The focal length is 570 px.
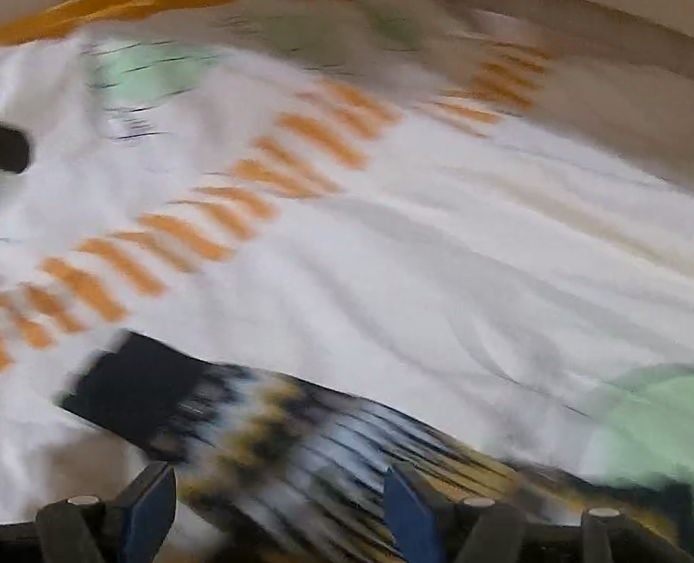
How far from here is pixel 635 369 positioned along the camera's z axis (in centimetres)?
34.0

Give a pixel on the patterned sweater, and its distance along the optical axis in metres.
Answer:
(336, 454), 0.251 metres

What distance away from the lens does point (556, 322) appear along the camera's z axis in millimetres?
371

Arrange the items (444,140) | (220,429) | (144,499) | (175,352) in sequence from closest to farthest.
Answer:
1. (144,499)
2. (220,429)
3. (175,352)
4. (444,140)

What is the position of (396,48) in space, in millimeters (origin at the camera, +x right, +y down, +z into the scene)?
(77, -340, 789)

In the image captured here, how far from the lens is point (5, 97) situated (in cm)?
46.5

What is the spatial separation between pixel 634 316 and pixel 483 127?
0.945 ft

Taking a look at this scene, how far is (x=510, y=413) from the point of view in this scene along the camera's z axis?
0.298 metres

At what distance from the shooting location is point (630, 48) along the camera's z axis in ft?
2.794

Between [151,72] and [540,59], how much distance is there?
52.8 centimetres

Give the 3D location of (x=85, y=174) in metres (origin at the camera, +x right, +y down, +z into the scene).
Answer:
(-0.229, -0.101, 0.472)

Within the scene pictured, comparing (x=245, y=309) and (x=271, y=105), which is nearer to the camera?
(x=245, y=309)

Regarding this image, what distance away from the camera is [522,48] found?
77.6 centimetres

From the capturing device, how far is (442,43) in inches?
31.95

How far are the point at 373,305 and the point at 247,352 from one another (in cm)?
8.6

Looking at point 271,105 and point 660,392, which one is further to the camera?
point 271,105

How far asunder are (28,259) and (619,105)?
72.3cm

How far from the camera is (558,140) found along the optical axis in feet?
1.961
